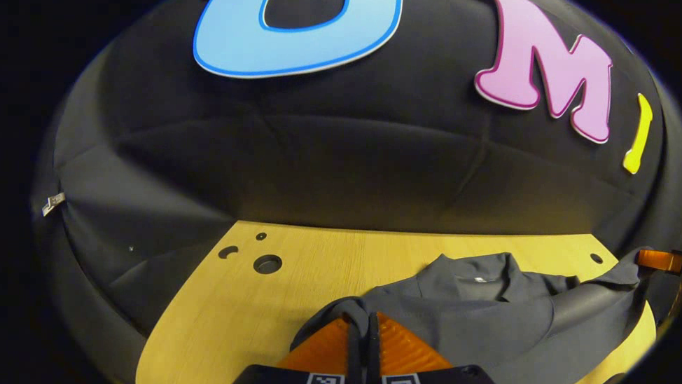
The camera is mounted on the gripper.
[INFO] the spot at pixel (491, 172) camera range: 31.2cm.
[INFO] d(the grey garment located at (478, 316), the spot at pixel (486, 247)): 21.1cm.
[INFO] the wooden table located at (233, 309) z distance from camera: 27.5cm.
